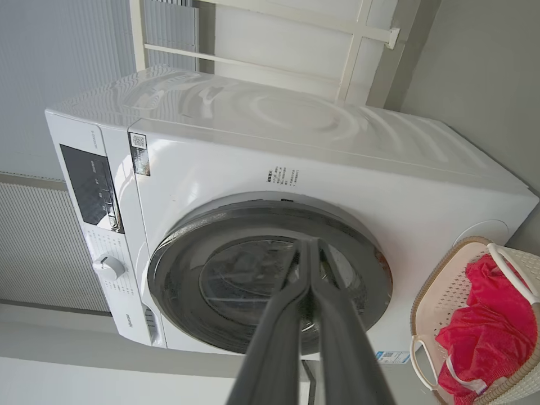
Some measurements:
(1) Which has the larger distance to the camera, the surface at column 437, row 85 or the surface at column 390, row 210?
Solution: the surface at column 437, row 85
(2) Which has the larger distance to the camera, the surface at column 387, row 338 or the surface at column 101, row 112?
Solution: the surface at column 387, row 338
(3) Looking at this photo, what's the depth of the surface at column 373, row 311, in mm?
Solution: 537 mm
(4) Give me the depth of the surface at column 135, row 260. Report lengths in mm.
Solution: 563 mm
(5) Give me the range from the camera to the surface at column 508, row 127. Report lengths in mm.
Solution: 509 mm
